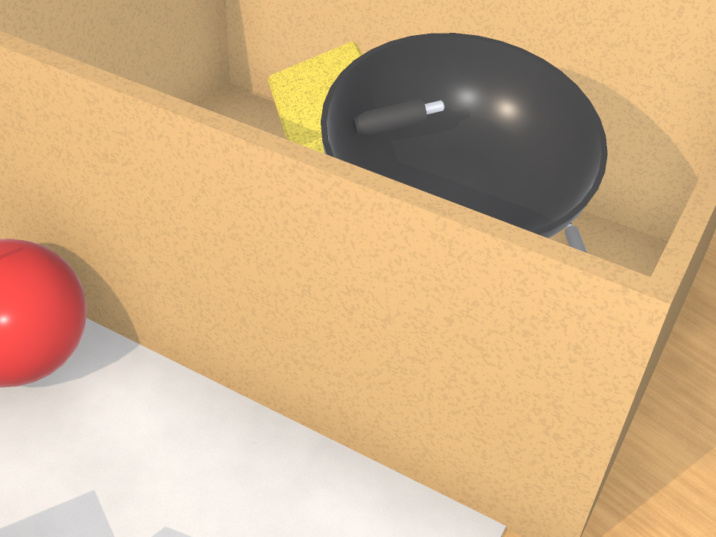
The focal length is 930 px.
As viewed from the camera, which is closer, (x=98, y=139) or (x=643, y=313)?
(x=643, y=313)

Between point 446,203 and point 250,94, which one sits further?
point 250,94

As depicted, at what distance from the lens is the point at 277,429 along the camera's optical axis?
481mm

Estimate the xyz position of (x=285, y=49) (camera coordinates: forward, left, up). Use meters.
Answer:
(0.673, 0.053, 0.158)

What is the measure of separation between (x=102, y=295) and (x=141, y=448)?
91mm

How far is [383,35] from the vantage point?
623 millimetres

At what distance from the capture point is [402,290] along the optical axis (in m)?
0.39

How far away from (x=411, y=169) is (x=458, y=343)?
0.14 m

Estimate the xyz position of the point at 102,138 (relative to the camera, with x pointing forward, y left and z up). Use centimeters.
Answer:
(42.6, 11.7, 6.0)

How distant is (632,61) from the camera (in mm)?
545

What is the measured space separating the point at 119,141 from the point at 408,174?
151 mm

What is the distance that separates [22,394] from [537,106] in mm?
312

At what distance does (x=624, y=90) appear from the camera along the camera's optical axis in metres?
0.56

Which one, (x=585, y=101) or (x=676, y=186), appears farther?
(x=676, y=186)

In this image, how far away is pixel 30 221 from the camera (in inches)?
19.71

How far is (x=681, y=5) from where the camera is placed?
0.51m

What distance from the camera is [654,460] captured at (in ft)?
1.58

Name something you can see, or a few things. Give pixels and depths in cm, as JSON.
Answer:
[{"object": "bowl", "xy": [484, 132], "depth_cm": 50.7}]
